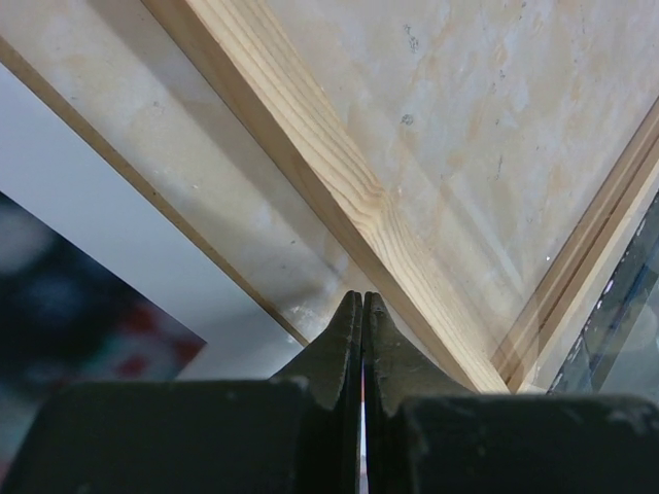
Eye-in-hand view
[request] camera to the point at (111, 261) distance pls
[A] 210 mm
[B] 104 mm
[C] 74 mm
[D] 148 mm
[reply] [B]
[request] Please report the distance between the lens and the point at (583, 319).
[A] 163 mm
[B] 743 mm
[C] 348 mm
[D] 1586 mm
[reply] [C]
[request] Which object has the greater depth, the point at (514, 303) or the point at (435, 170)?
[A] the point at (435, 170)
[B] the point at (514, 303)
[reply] [B]
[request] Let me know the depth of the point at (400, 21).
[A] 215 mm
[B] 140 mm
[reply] [B]
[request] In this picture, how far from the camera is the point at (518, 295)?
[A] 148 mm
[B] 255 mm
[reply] [B]
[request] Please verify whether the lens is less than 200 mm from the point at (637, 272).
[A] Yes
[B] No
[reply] [B]
